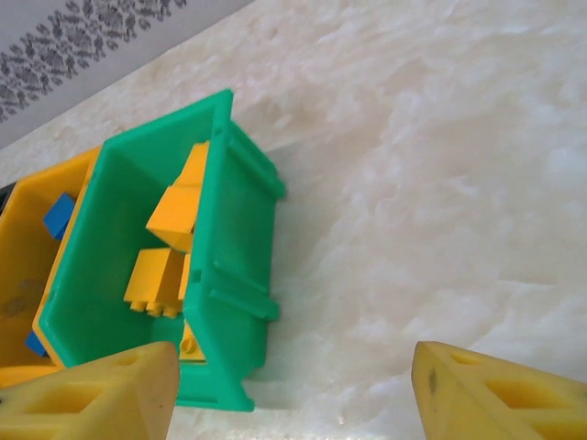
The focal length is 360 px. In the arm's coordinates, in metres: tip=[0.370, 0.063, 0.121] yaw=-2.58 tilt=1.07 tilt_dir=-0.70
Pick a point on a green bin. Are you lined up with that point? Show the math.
Green bin: pixel (234, 275)
Spot straight below the gripper: (404, 394)
Offset right in the picture ≈ -0.064 m
Offset up in the picture ≈ 0.056 m
Picture right, in the arm's axes = (cos(yaw), sin(yaw)) = (cos(-2.58), sin(-2.58)) = (-0.846, -0.533)
Picture up, in the arm's axes = (-sin(yaw), cos(yaw)) = (0.533, -0.846)
Move = offset right × picture right + offset up × picture up = -0.064 × (-0.846, -0.533) + 0.056 × (0.533, -0.846) = (0.084, -0.013) m
Goal = tip + move = (0.370, 0.063) + (0.084, -0.013) = (0.454, 0.050) m
Length of the move = √(0.084² + (-0.013)²) = 0.085 m
Lined up (within 0.02 m)? 0.085 ≥ 0.02, so no
